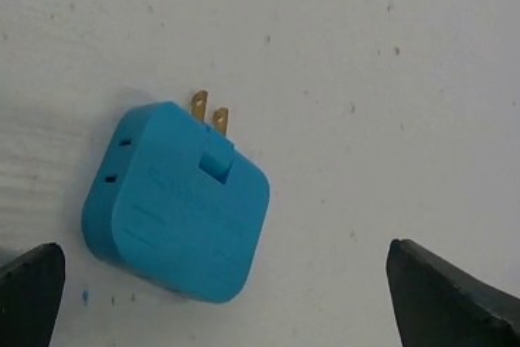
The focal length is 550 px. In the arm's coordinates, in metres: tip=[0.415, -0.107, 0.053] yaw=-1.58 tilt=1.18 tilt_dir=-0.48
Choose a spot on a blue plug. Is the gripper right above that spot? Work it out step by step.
Blue plug: pixel (177, 203)
Spot straight below the gripper: (154, 247)
Error right in the picture ≈ 0.009 m
Error up in the picture ≈ 0.014 m
Picture right, in the arm's axes = (cos(yaw), sin(yaw)) = (cos(-1.58), sin(-1.58)) = (-0.009, -1.000)
Picture up, in the arm's axes = (-sin(yaw), cos(yaw)) = (1.000, -0.009)
Move = error right · picture right + error up · picture up = 0.009 · (-0.009, -1.000) + 0.014 · (1.000, -0.009) = (0.014, -0.009) m
New position = tip + move = (0.415, -0.107) + (0.014, -0.009) = (0.429, -0.116) m
Length of the move = √(0.014² + (-0.009)²) = 0.017 m
Lined up (within 0.02 m)? 0.017 < 0.02, so yes
